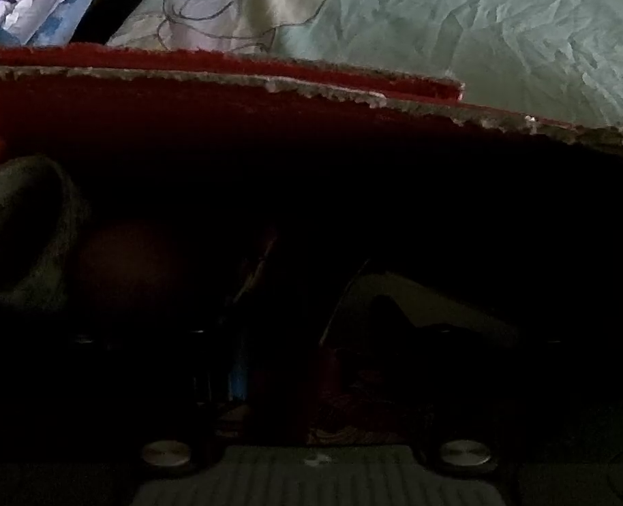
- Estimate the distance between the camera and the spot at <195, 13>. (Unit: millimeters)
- approx. 340 mm
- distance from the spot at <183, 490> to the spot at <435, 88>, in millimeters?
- approx. 108 mm
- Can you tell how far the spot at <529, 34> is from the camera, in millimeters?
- approx. 287 mm
